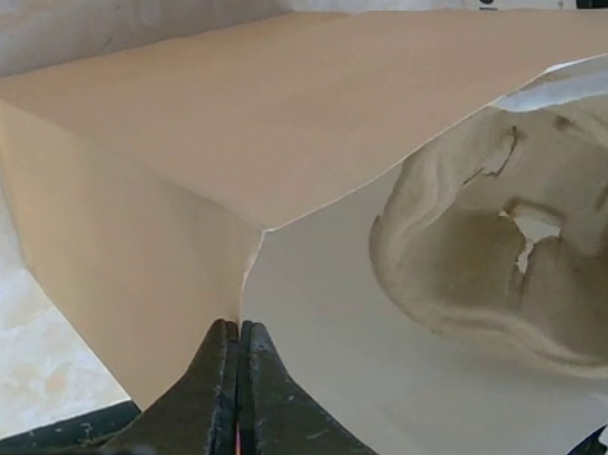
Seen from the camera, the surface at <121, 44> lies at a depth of 368 mm.
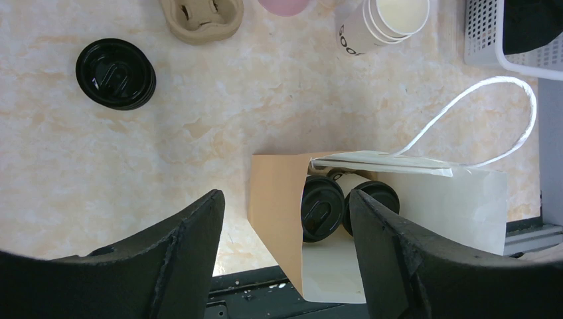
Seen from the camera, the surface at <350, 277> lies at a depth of 287 mm.
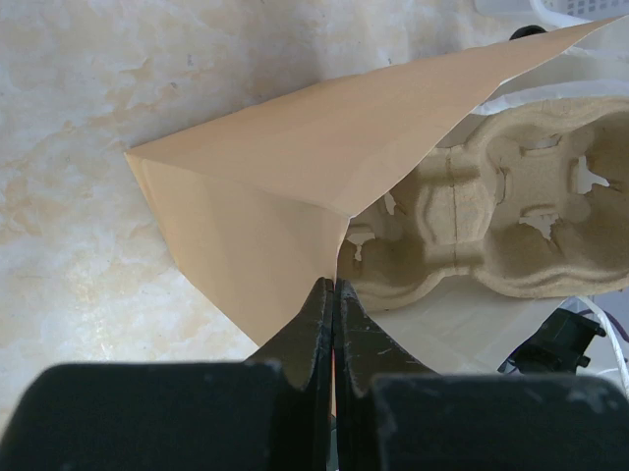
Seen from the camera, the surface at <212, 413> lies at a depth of 32 mm.
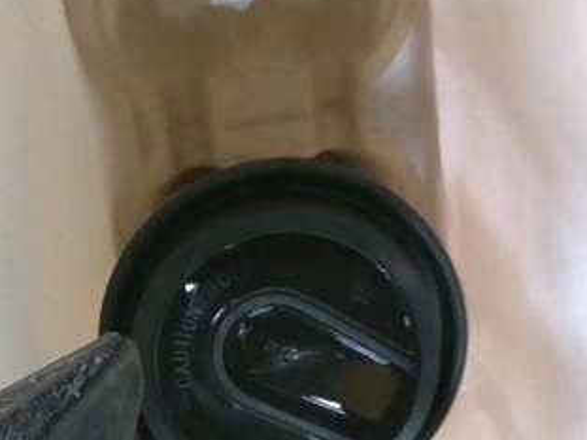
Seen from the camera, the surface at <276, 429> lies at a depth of 192 mm.
